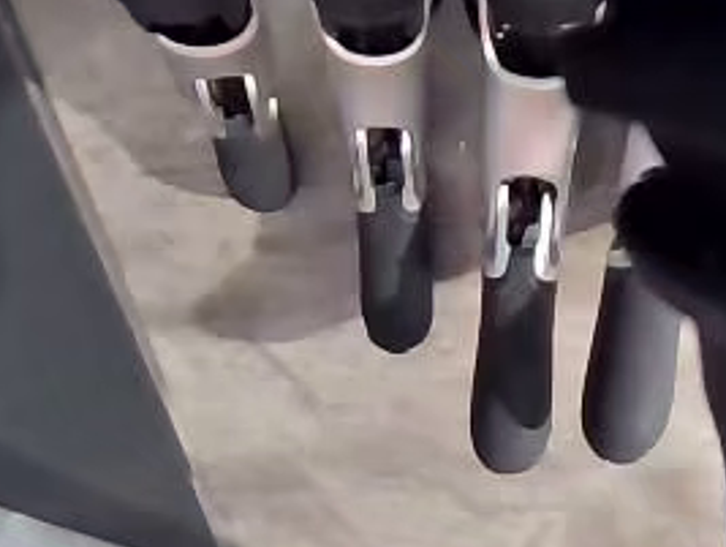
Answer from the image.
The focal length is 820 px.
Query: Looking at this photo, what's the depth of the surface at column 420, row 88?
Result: 13.6 cm
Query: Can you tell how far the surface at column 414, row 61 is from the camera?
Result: 12.7 cm
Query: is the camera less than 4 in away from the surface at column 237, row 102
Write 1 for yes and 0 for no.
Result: 0
